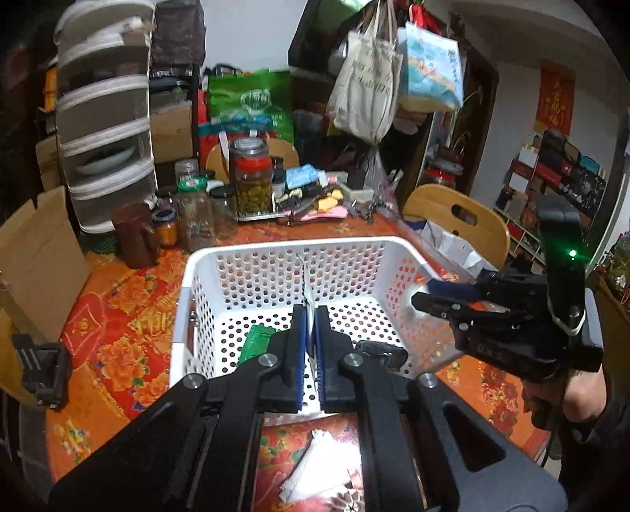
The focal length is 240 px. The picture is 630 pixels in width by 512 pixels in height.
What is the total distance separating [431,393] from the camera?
56 millimetres

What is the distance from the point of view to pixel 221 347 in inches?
11.89

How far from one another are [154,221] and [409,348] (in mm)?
526

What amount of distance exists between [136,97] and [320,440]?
654 mm

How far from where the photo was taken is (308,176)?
25.42 inches

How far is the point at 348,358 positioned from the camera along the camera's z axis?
0.077 m

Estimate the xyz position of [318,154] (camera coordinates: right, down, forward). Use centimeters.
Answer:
(5.1, -46.5, 113.6)

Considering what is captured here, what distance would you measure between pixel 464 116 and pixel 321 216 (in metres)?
2.235

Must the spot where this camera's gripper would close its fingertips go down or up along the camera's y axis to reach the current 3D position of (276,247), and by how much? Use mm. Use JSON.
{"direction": "up", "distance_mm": 38}

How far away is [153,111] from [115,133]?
0.452 m

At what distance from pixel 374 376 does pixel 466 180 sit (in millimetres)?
3369

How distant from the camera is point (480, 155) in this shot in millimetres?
2413

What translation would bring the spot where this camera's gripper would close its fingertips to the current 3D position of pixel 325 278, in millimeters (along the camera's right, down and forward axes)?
(26, 10, 240)

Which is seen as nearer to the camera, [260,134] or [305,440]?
[305,440]

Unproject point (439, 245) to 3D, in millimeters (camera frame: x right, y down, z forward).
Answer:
(432, -14, 718)

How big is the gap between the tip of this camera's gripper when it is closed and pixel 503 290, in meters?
0.178

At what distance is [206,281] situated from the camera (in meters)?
0.296

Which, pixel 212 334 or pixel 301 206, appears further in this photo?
pixel 301 206

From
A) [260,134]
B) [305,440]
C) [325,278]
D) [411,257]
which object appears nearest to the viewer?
[305,440]

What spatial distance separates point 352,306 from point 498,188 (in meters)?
3.073

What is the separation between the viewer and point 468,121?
5.841 ft

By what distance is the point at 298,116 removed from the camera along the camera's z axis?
3.398ft

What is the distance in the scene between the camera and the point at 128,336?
28.9 centimetres

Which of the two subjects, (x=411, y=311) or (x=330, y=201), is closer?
(x=411, y=311)

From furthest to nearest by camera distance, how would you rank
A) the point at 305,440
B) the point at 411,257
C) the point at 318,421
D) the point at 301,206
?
1. the point at 301,206
2. the point at 411,257
3. the point at 318,421
4. the point at 305,440

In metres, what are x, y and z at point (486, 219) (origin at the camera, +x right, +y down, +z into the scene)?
(0.565, -0.096, 0.617)

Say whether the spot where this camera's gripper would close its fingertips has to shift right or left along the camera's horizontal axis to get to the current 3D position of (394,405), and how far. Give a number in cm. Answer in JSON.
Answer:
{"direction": "right", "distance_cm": 2.4}
